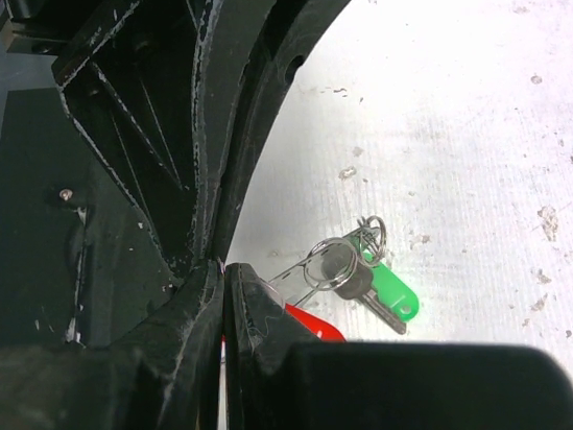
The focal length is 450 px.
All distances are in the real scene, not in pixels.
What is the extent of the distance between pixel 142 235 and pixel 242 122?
0.176 m

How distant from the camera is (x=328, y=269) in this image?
28.0 centimetres

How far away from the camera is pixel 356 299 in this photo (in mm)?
277

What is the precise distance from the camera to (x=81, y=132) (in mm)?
144

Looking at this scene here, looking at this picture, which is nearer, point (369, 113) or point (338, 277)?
point (338, 277)

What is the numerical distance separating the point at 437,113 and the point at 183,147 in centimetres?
23.0

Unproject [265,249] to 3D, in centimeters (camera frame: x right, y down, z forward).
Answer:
(-1.4, 2.2, 28.7)

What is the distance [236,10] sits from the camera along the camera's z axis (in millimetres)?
105

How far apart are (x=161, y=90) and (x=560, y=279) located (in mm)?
258

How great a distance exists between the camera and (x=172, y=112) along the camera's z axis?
0.134 metres

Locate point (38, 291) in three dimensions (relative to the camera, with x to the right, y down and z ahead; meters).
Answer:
(-0.160, 0.049, 0.274)

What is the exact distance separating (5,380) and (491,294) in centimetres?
28.7

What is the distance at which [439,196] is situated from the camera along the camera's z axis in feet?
0.979

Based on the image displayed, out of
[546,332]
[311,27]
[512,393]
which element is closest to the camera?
[512,393]

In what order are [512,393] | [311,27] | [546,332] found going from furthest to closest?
[546,332], [311,27], [512,393]

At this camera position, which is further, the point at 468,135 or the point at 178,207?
the point at 468,135

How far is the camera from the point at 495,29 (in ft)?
1.112

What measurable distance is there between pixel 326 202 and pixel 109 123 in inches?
6.89

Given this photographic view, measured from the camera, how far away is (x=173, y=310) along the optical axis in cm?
9.6

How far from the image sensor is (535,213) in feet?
0.970

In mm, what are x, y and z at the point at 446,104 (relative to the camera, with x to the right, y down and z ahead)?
(106, -74, 319)

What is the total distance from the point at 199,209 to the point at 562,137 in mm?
271

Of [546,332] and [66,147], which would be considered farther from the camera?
[66,147]
